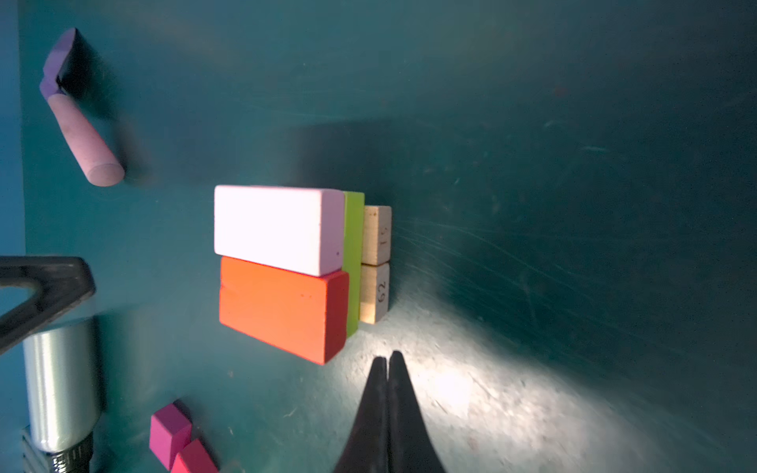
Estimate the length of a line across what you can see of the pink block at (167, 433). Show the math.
Actual span: about 3.5 cm
Endpoints: (151, 416), (182, 449)
Span in pixels = sqrt((182 - 151)^2 + (449 - 416)^2) = 45 px
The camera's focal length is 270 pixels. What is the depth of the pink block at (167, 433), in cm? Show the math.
Distance = focal length * actual span / span in pixels = 270 * 3.5 / 45 = 21.0 cm
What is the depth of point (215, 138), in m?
0.191
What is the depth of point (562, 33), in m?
0.097
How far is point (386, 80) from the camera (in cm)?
12.9
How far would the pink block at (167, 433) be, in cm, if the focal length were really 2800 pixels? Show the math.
Distance = focal length * actual span / span in pixels = 2800 * 3.5 / 45 = 217.8 cm
